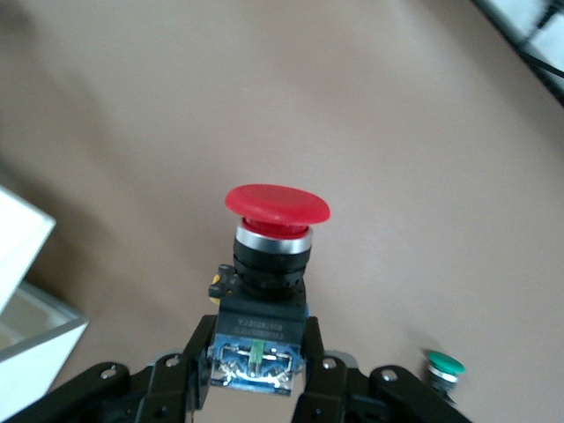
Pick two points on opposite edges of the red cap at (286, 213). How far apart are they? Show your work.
Actual size: about 3.8 cm
Edges: (225, 203), (326, 220)
Size in the image = sqrt((326 - 225)^2 + (220 - 203)^2) = 102 px
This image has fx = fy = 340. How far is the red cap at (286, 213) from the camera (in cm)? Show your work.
Depth = focal length * actual size / size in the image = 340 * 3.8 / 102 = 12.7 cm
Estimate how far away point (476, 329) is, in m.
0.391
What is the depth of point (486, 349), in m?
0.390
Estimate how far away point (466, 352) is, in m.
0.391
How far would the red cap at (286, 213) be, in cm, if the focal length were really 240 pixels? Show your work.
Depth = focal length * actual size / size in the image = 240 * 3.8 / 102 = 8.9 cm
